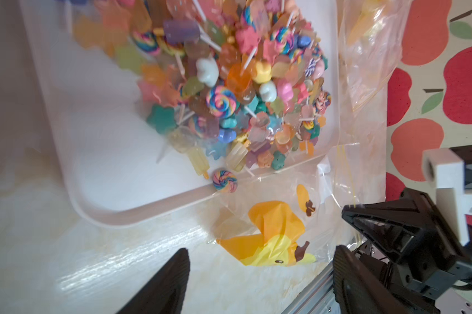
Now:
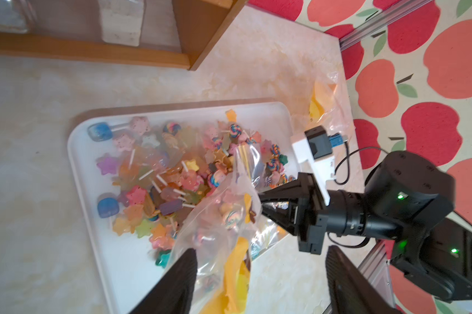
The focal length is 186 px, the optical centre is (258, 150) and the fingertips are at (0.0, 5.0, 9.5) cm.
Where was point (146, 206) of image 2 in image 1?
[136, 18]
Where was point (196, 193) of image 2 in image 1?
[221, 28]
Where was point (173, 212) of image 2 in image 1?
[183, 43]
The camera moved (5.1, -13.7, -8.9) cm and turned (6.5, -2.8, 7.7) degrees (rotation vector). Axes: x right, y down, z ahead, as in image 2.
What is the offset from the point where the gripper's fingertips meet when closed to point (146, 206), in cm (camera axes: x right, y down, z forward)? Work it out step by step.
In image 1: (136, 18)
Lens distortion: small
With the camera's turn undone = (136, 18) rotated by (-6.5, 2.8, -7.7) degrees = (142, 66)
Shift in y = 66 - 206 = -140 px
Pixels from centre = 66 - 150 = -84 px
Depth = (focal length × move down - pixels from centre × move ahead) / shift = (186 × (-13.7) - (-84) × (-8.9)) / (-140) = (-2548.2 - 747.6) / (-140) = -3295.8 / (-140) = 23.5 cm
Right of the camera ≈ -14.2 cm
Down from the camera ≈ 6.6 cm
From the fingertips = (right, down, depth) - fingertips = (-14.2, 6.6, 23.5) - (0.0, 5.0, 9.5) = (-14.2, 1.6, 14.0) cm
Between the fingers? no
